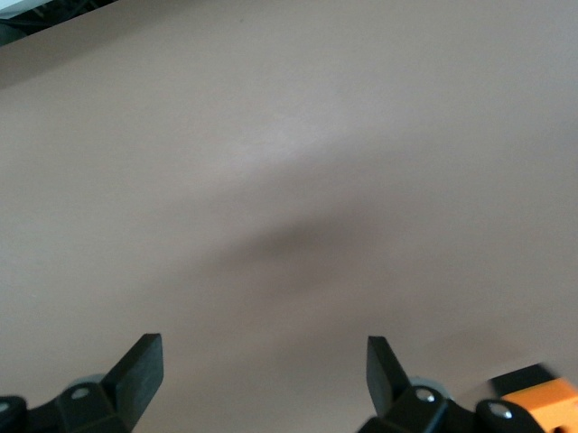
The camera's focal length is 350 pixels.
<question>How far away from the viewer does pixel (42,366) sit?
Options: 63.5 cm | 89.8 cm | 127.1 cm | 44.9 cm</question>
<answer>44.9 cm</answer>
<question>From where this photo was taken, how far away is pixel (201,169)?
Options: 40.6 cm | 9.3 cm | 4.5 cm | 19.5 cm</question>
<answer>40.6 cm</answer>
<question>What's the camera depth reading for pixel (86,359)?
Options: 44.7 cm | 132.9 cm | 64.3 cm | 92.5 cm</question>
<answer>44.7 cm</answer>
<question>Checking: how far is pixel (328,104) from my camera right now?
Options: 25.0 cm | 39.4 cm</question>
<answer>39.4 cm</answer>
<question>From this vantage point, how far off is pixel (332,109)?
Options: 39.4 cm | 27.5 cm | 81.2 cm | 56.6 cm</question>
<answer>39.4 cm</answer>
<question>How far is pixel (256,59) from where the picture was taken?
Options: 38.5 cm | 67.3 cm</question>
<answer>38.5 cm</answer>
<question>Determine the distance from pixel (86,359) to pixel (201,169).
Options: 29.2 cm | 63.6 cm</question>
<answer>29.2 cm</answer>
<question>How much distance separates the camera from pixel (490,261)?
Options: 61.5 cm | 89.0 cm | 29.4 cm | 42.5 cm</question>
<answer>42.5 cm</answer>
